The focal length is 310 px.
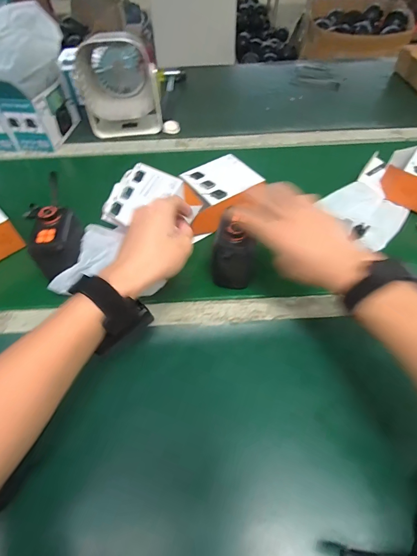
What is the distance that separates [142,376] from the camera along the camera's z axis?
392 millimetres

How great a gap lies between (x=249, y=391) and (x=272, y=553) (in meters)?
0.17

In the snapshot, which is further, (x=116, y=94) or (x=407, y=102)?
(x=407, y=102)

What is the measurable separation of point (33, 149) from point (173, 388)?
0.63 m

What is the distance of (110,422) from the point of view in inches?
14.73

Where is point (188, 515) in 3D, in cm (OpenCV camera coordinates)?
(-2.4, 28.3, 36.8)

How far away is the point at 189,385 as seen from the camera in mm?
406

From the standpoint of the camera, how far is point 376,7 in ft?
6.21

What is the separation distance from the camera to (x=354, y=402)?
14.68 inches

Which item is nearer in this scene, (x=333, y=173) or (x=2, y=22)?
(x=2, y=22)

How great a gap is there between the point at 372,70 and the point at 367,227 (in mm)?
842

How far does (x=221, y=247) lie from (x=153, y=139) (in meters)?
0.46

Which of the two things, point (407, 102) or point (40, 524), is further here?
point (407, 102)

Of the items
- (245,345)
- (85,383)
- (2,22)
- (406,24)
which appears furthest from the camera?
(406,24)

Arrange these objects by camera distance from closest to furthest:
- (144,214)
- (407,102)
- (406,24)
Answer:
(144,214), (407,102), (406,24)

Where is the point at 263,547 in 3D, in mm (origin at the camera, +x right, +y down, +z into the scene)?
(61, 294, 336)

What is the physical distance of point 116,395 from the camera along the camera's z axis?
379mm

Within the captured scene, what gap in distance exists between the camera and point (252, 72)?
3.004 ft

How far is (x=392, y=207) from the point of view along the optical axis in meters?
0.56

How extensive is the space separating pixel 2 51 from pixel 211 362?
2.183 ft

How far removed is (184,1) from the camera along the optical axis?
191.8 cm

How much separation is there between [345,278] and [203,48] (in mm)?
2350

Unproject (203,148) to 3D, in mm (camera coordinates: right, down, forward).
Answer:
(-11, -299, 710)
